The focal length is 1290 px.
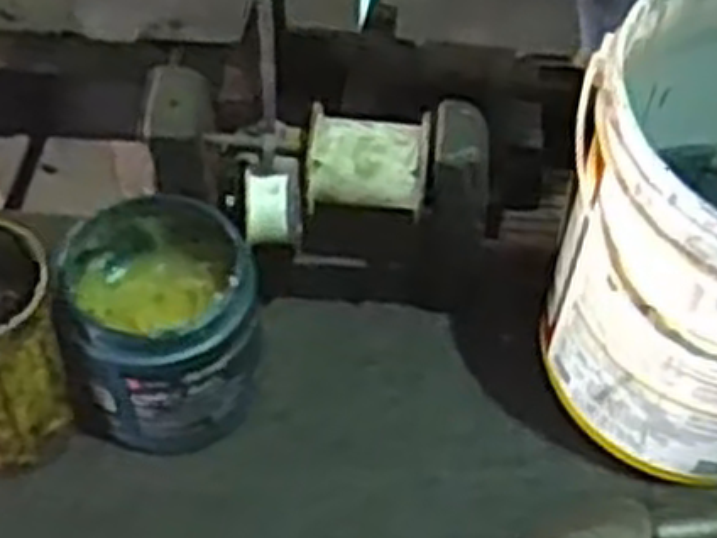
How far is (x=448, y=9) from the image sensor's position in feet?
7.64

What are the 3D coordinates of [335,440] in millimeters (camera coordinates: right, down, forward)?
(-11, 87, 653)

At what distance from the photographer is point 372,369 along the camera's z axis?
0.68m

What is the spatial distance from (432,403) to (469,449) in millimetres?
31

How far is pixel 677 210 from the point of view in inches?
19.62

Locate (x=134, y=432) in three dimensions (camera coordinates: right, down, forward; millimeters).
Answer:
(-109, 79, 633)

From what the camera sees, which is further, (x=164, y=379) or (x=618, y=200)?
(x=164, y=379)

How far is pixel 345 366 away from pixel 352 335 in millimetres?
21

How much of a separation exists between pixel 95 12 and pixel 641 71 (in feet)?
6.09

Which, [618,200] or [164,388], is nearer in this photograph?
[618,200]

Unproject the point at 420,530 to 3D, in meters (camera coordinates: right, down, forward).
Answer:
(0.030, 0.127, 0.629)

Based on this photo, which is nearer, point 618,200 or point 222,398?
point 618,200

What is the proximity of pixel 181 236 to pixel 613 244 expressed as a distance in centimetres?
23.0

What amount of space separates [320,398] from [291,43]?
41.7 centimetres

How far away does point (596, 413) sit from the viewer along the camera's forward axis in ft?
2.13

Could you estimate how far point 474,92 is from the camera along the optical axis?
972mm

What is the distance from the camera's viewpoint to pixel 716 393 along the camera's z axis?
1.897ft

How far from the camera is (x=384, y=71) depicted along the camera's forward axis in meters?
0.97

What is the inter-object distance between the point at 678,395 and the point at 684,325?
0.186ft

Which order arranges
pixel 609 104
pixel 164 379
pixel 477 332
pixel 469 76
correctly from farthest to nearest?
1. pixel 469 76
2. pixel 477 332
3. pixel 164 379
4. pixel 609 104

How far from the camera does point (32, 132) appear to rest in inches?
49.48

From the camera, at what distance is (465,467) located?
64.7 centimetres

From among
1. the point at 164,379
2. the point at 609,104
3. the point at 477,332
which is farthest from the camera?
the point at 477,332
